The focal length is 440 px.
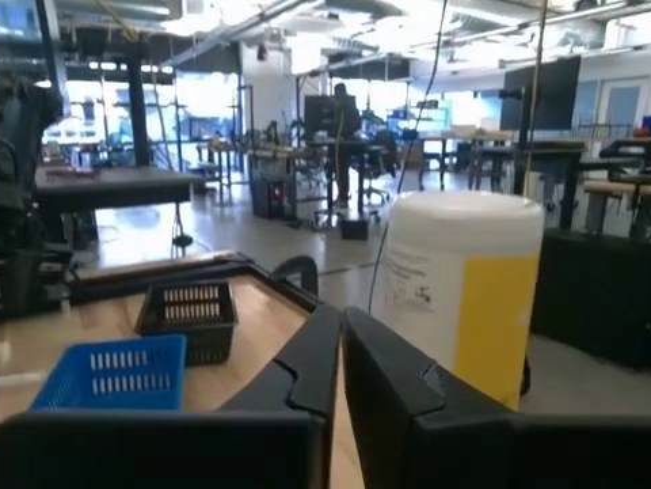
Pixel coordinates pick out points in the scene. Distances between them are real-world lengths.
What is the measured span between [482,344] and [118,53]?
1737mm

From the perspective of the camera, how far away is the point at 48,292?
646mm

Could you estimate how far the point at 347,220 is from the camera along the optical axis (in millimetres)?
4514

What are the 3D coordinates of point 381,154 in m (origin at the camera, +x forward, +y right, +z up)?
(4.906, 0.611, 0.992)

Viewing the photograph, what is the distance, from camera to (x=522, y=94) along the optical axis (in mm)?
2921

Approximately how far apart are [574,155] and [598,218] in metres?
0.61

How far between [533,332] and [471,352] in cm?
246.0

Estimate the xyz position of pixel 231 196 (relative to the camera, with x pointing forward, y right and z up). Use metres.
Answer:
(5.500, -1.192, 0.603)

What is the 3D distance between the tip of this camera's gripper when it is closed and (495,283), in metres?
0.21

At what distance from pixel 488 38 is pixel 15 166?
18.056ft

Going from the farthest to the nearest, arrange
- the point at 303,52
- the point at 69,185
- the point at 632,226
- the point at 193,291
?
1. the point at 303,52
2. the point at 632,226
3. the point at 69,185
4. the point at 193,291

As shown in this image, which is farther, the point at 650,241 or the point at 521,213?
the point at 650,241

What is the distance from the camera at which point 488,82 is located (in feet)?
16.83

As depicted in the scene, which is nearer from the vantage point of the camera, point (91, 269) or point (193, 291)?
point (193, 291)

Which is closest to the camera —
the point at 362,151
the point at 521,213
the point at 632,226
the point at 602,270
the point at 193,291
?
the point at 521,213

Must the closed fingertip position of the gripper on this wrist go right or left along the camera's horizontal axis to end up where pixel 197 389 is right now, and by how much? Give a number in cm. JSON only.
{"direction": "left", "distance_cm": 14.0}

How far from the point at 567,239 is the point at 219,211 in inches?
149.44

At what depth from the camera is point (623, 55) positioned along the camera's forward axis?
4858 mm

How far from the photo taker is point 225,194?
18.170ft

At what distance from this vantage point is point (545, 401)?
1862 millimetres

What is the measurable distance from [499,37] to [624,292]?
392.4 centimetres

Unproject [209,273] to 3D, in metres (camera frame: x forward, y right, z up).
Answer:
(0.784, -0.209, -0.053)

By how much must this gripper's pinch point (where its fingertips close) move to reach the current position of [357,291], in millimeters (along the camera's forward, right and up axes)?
(3018, 214, -311)

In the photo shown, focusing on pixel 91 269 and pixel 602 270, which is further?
pixel 602 270

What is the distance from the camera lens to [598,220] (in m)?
2.47

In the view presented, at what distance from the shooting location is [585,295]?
2.27 metres

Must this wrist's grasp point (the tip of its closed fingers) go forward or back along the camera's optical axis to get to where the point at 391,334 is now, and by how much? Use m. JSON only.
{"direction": "back", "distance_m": 0.021}
